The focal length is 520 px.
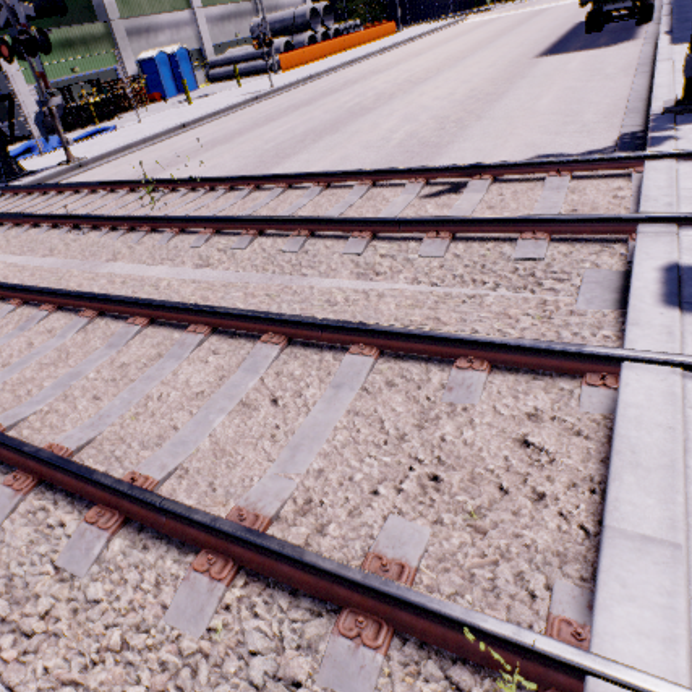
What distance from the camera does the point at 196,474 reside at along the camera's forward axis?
3.61 metres

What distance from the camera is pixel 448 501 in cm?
311

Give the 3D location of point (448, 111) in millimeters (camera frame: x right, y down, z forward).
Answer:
(2597, -6080, 13128)

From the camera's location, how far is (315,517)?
10.3 ft

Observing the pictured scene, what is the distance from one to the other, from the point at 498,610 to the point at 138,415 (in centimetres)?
307

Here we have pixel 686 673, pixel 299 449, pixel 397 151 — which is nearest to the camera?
pixel 686 673

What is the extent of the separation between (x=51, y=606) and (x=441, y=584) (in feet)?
7.25

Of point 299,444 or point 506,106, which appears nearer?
point 299,444

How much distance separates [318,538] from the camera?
303cm

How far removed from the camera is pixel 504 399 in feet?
12.2

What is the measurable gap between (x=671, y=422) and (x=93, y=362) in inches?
192

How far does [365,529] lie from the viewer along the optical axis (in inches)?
120

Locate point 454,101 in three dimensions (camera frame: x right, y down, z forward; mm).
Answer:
(2968, -6797, 14090)

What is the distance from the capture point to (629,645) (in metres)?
2.24

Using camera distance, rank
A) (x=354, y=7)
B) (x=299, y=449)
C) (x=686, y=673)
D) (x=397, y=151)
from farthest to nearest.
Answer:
(x=354, y=7), (x=397, y=151), (x=299, y=449), (x=686, y=673)

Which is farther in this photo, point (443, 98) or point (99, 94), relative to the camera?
point (99, 94)

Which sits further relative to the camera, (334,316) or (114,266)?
(114,266)

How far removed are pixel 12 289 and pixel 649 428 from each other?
7.54 metres

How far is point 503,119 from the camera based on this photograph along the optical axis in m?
11.3

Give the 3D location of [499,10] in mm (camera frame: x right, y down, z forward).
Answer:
(14947, -32892, 49470)

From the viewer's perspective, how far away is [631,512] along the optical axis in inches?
107

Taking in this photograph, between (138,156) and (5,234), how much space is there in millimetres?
7034

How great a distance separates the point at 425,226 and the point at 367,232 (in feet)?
2.43
